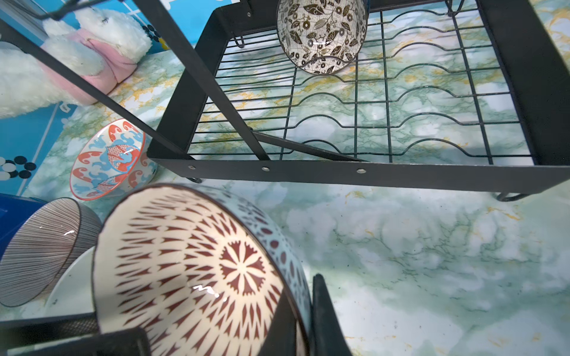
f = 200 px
Question: I'd like to know which is nearer the camera: point (191, 113) or point (277, 282). Use a full sentence.
Answer: Of point (191, 113) and point (277, 282), the lower depth value goes to point (277, 282).

Question: Find the depth of point (323, 36). [metres] Use a full sentence.
Answer: From the viewpoint of this photo, point (323, 36) is 0.289 metres away.

Question: Okay, how far behind point (134, 325) does point (490, 69) sit (metres)? Use a full sentence.
Answer: Seen from the camera, point (490, 69) lies further off than point (134, 325) by about 0.139 metres.

Question: Can you tell me which is farther away, point (230, 345) or point (530, 227)? Use a full sentence.
Answer: Of point (230, 345) and point (530, 227), the one farther from the camera is point (530, 227).

Question: Any idea how far point (323, 36) is from point (490, 69) (metres)? Use a full sentence.
Answer: Point (323, 36) and point (490, 69) sit about 0.215 metres from each other.

